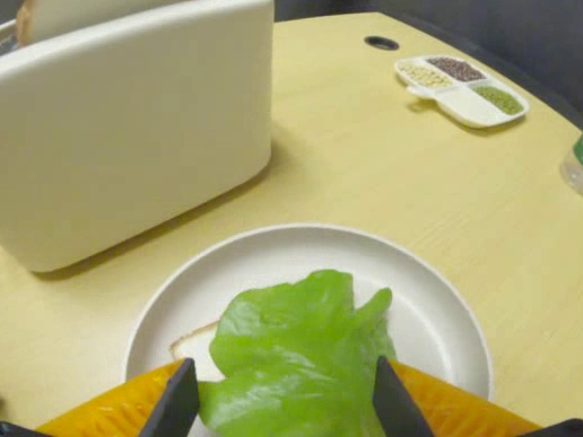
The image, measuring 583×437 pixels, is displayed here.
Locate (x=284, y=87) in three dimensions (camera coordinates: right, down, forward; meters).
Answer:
(-0.009, -0.171, 0.397)

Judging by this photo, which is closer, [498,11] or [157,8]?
[157,8]

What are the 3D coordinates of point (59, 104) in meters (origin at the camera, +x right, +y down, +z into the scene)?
(-0.108, -0.061, 0.140)

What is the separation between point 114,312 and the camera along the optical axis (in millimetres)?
220

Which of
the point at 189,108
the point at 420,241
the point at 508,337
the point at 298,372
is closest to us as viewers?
the point at 298,372

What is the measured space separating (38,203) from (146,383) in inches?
5.20

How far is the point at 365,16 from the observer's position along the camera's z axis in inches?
24.25

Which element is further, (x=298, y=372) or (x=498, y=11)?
(x=498, y=11)

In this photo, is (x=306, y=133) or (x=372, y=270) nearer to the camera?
(x=372, y=270)

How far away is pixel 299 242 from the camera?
0.233m

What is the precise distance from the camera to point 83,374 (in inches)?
7.45

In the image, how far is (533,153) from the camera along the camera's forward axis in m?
0.363

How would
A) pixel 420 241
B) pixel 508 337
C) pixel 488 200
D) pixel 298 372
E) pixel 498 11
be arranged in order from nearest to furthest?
1. pixel 298 372
2. pixel 508 337
3. pixel 420 241
4. pixel 488 200
5. pixel 498 11

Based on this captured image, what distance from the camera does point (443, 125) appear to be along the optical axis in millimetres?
376

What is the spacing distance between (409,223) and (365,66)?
0.955 feet

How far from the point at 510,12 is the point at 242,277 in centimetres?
69.6

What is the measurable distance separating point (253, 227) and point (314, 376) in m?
0.152

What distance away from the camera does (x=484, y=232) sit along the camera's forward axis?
0.285 m

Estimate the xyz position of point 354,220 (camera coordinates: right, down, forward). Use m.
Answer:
(0.048, 0.002, 0.283)

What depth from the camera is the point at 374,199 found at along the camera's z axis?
299 millimetres

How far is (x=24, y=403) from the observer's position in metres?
0.167

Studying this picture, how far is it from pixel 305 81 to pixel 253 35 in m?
0.240

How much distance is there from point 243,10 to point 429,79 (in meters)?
0.322
